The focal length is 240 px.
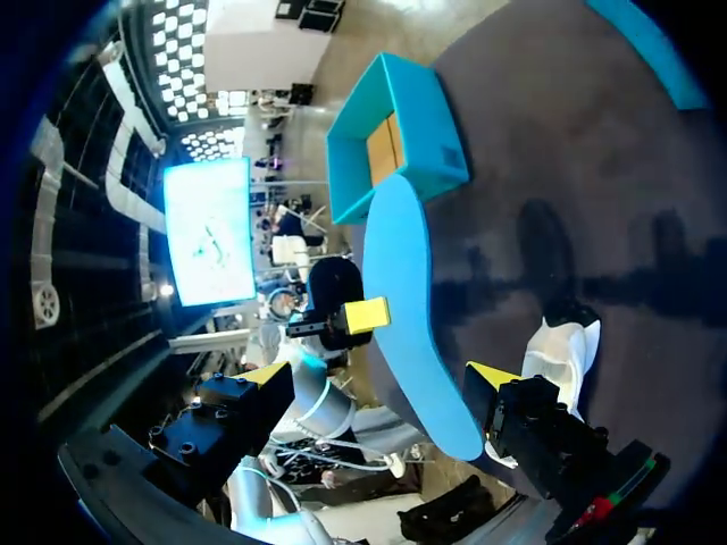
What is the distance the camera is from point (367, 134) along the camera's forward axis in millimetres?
646

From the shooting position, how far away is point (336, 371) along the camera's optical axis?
3.929 meters

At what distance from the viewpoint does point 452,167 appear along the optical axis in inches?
14.20

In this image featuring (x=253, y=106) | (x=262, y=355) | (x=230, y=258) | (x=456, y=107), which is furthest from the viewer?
(x=253, y=106)

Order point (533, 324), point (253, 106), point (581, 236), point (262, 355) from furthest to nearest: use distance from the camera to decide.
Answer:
point (253, 106)
point (262, 355)
point (533, 324)
point (581, 236)

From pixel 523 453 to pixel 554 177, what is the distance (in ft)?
1.120

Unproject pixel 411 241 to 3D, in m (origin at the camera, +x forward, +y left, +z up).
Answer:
(0.163, -0.022, 0.026)

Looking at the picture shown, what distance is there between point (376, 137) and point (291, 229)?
10.472ft

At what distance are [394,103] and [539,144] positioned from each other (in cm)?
23.6

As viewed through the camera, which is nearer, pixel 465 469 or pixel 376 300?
pixel 376 300

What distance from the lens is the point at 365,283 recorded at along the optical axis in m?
0.218

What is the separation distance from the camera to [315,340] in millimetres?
315

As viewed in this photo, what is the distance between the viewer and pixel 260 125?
5142 millimetres

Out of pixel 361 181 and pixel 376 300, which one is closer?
pixel 376 300

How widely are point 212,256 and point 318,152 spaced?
297.5 cm

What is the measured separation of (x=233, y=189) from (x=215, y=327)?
552.9 cm

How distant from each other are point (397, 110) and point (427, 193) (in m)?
0.179

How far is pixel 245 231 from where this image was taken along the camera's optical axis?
1.417 m

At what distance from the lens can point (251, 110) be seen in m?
4.778

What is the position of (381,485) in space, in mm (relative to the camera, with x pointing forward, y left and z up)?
(2074, -21, -2469)

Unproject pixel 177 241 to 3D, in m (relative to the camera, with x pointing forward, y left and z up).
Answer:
(1.174, 1.360, 0.257)

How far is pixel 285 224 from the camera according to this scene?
350.8 cm

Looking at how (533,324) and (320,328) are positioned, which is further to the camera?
(533,324)
